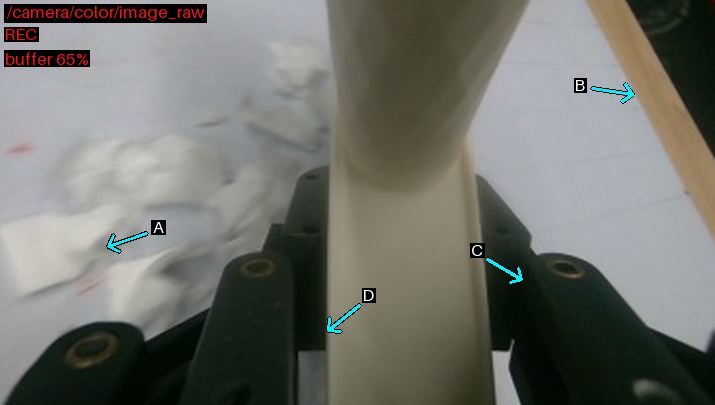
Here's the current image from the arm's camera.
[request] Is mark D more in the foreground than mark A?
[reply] yes
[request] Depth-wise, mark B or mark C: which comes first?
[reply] mark C
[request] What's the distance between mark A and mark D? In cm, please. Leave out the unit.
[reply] 8.1
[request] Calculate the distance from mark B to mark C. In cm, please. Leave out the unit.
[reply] 25.1
